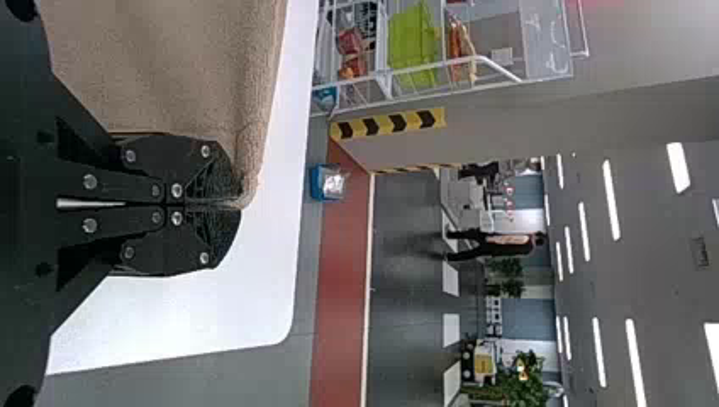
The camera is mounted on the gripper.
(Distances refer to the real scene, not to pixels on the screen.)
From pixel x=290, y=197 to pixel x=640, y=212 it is 5.37 meters.
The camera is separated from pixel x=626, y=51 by 1.99 meters.
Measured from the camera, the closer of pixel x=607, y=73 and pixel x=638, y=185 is pixel x=607, y=73.
